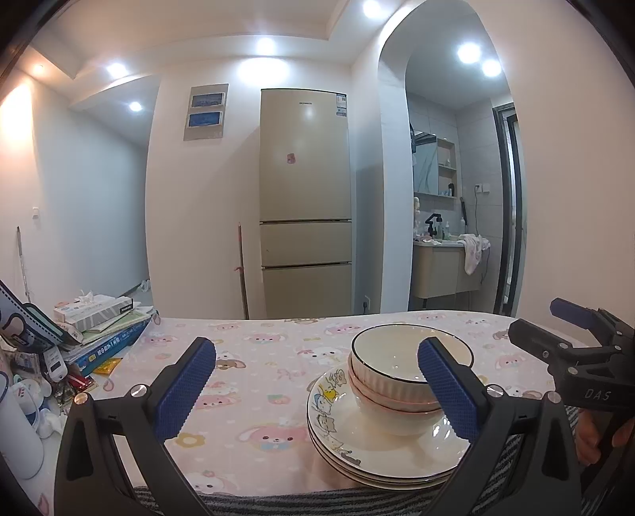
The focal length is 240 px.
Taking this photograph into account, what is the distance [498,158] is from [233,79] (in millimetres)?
2397

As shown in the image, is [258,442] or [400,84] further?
[400,84]

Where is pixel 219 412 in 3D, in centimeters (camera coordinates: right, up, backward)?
(-12.5, -18.5, -25.4)

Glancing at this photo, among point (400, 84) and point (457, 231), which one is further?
point (457, 231)

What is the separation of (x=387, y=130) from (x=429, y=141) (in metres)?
0.86

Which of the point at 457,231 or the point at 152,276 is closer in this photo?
the point at 152,276

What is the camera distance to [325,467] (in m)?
0.18

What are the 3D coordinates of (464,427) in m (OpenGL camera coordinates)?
(0.053, -0.057, -0.061)

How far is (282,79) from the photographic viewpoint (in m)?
1.55

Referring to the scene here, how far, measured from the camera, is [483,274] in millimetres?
1799

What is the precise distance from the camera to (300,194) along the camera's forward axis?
1282 millimetres

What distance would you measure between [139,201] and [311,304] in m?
3.44

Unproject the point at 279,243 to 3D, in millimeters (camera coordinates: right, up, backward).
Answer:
(-200, 131, -1303)

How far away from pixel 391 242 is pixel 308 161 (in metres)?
0.74

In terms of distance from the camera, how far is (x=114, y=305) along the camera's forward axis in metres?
0.39

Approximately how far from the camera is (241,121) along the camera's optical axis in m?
1.56

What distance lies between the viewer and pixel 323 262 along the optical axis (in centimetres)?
137.5

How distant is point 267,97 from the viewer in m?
1.13

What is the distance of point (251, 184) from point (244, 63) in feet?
3.73

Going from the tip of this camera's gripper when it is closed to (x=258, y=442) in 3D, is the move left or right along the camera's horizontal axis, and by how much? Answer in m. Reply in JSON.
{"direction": "left", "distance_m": 0.064}

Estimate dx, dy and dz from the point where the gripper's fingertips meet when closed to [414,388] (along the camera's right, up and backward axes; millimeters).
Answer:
(70, -52, -19)

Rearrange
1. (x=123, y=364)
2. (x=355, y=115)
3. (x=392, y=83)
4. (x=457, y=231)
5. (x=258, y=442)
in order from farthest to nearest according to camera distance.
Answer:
1. (x=457, y=231)
2. (x=355, y=115)
3. (x=392, y=83)
4. (x=123, y=364)
5. (x=258, y=442)

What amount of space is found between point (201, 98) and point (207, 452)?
214.1 centimetres

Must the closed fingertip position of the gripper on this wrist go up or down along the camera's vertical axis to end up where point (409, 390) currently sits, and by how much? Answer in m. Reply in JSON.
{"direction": "down", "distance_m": 0.054}

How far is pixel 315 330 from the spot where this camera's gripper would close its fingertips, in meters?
0.40

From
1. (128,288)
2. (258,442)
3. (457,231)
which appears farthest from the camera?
(128,288)

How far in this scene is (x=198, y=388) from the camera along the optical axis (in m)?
0.09
